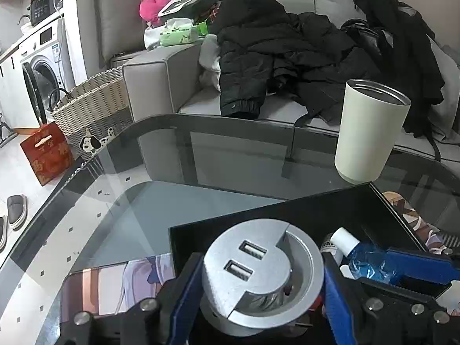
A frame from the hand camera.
A grasp on the round USB socket requires a jaw opening of about 58 millimetres.
